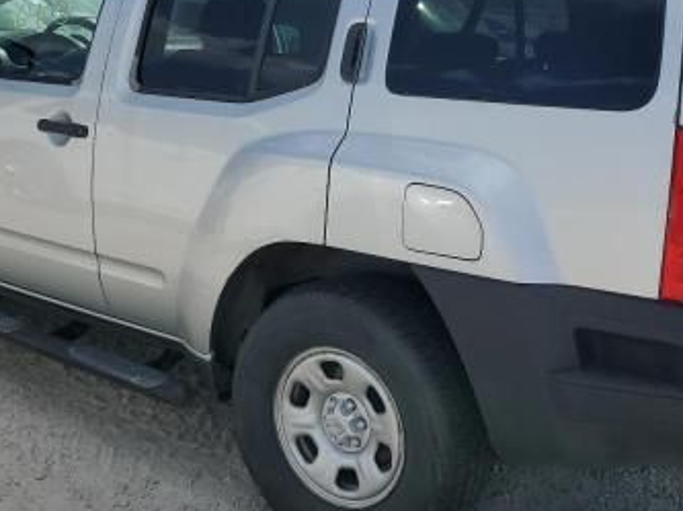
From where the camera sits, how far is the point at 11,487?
3.57m

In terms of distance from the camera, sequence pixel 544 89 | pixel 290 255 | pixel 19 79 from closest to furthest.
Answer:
pixel 544 89
pixel 290 255
pixel 19 79

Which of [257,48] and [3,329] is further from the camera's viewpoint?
[3,329]

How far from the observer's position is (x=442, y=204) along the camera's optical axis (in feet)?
8.96

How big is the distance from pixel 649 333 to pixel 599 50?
27.7 inches

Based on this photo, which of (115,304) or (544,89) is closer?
(544,89)

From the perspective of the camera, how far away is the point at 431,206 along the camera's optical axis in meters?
2.75

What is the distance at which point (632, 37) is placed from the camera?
2565 millimetres

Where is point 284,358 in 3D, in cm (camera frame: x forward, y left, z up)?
(311, 17, -30)

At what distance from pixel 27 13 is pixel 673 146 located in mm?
2626

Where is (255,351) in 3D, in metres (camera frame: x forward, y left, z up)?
(3.17, 0.26, -0.29)

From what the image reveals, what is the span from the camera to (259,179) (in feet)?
10.1

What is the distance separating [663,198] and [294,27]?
124 centimetres

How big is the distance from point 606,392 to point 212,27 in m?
1.69

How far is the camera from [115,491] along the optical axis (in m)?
3.56

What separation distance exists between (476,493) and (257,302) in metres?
0.91

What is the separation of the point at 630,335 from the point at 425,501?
74 centimetres

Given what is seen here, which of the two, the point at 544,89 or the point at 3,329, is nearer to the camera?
the point at 544,89

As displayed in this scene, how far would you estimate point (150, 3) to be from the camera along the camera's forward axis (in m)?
3.53

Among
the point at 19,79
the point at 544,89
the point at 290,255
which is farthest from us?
the point at 19,79

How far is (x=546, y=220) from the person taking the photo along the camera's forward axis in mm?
2623

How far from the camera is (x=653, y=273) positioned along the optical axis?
252cm

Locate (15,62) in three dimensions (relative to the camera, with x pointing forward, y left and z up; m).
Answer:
(3.96, 1.22, 0.72)
